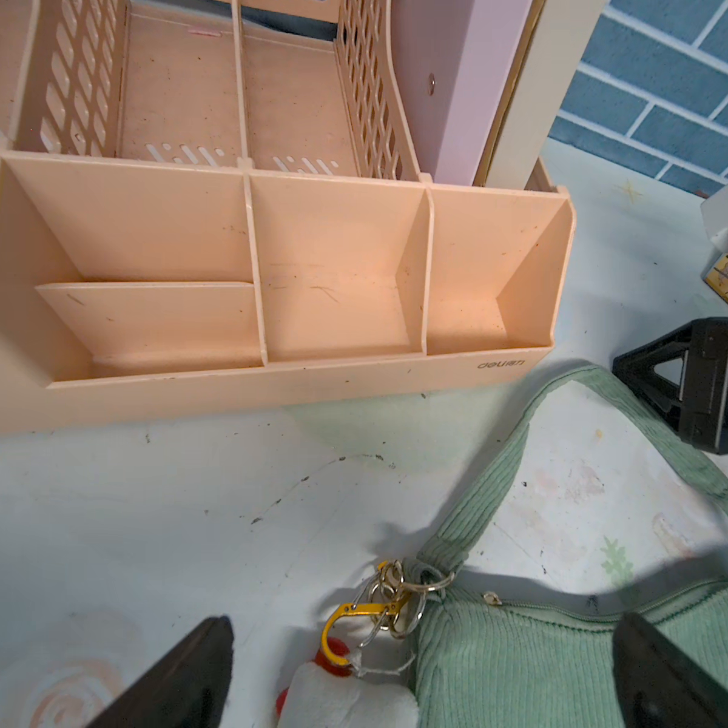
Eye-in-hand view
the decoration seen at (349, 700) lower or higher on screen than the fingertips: lower
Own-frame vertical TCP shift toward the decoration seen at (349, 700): down
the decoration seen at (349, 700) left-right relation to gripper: left
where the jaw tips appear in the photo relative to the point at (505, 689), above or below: above
